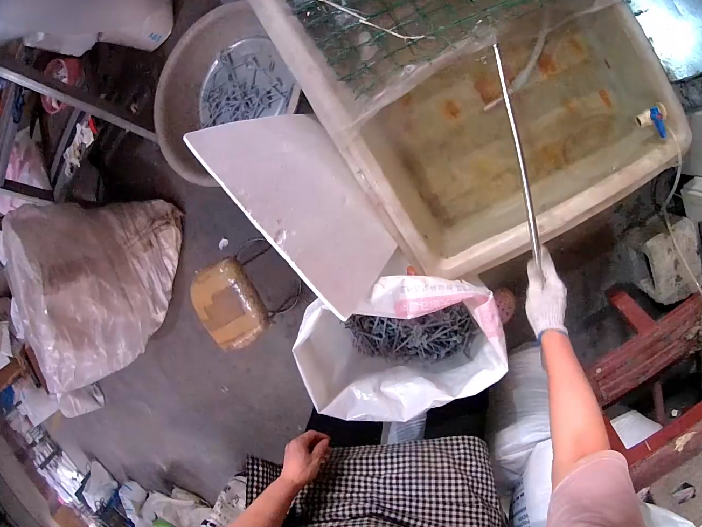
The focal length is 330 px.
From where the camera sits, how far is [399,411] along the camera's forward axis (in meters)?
0.60

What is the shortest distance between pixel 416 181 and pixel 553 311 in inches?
20.49

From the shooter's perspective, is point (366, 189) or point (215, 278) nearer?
point (366, 189)

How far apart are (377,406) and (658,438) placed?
68.5 cm

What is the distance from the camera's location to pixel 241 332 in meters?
0.88

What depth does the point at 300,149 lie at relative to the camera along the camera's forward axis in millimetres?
652

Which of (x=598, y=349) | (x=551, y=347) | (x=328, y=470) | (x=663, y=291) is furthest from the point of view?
(x=598, y=349)

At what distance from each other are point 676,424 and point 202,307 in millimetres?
1292

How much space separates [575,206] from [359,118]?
1.687ft

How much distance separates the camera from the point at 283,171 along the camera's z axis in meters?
0.57

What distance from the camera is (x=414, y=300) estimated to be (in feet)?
1.89

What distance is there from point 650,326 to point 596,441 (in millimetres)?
535

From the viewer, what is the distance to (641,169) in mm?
497

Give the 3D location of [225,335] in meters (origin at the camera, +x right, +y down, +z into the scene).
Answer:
(-0.368, 0.201, 0.891)

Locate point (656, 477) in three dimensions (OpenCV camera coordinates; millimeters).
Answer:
(782, 608, 459)

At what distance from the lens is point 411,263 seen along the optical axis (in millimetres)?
737

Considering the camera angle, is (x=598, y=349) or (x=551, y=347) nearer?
(x=551, y=347)

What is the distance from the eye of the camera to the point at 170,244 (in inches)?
44.86

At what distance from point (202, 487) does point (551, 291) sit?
2.49 m

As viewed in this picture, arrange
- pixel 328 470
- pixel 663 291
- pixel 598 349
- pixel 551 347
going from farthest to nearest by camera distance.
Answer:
pixel 598 349, pixel 663 291, pixel 328 470, pixel 551 347

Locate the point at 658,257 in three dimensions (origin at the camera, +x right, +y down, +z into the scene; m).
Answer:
(0.812, -0.015, 0.604)

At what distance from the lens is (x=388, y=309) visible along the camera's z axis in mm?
571
